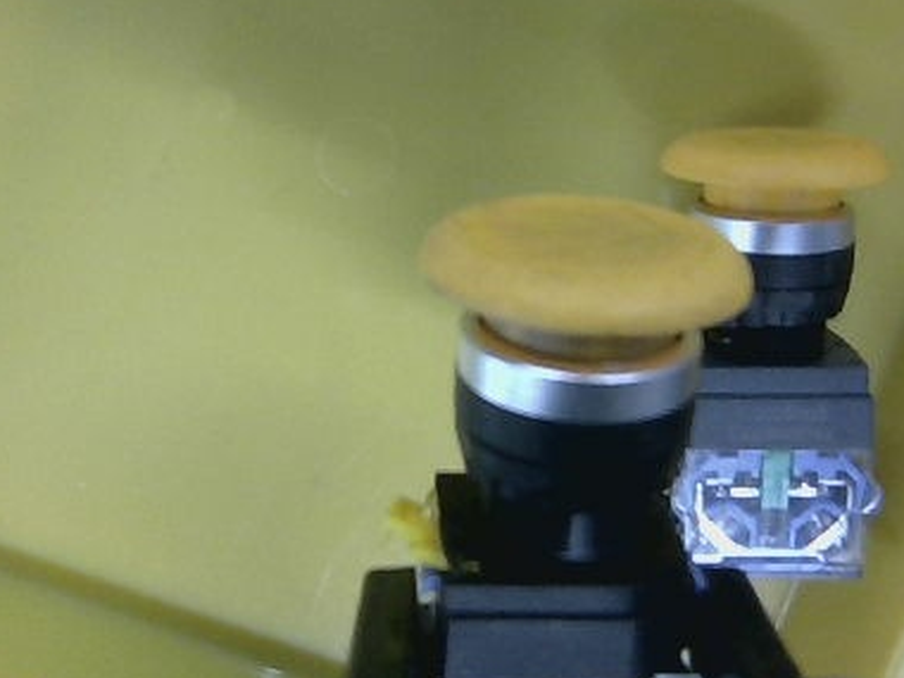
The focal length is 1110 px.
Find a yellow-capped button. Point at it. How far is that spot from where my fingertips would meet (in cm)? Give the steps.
Where the fingertips would meet: pixel (552, 634), depth: about 16.0 cm
Yellow-capped button: pixel (748, 170), depth: about 18.4 cm
Forward = object depth - fingertip depth = 18.4 - 16.0 = 2.4 cm
Right of the fingertips: about 3.4 cm
Down from the fingertips: about -6.9 cm
Distance = sqrt(forward^2 + right^2 + down^2) = sqrt(2.4^2 + 3.4^2 + (-6.9)^2) = 8.1 cm
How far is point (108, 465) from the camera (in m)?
0.230
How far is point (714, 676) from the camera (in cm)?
12.8
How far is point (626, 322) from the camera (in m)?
0.131
